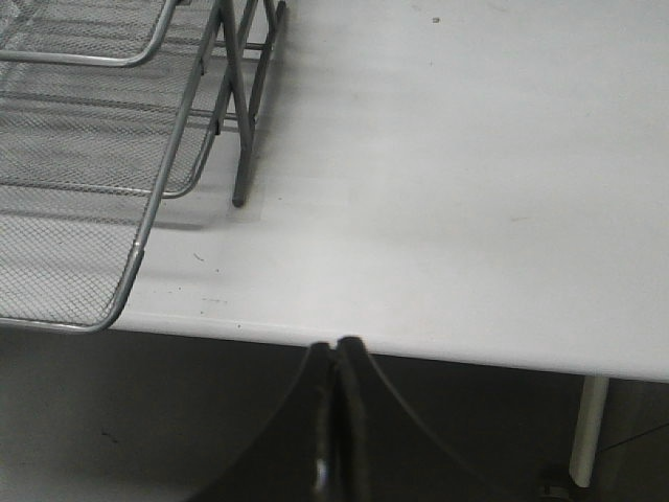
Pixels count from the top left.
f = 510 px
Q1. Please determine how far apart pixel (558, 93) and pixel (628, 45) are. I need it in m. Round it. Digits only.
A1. 0.12

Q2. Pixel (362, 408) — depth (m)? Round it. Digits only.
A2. 0.08

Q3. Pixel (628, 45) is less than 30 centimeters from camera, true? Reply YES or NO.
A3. NO

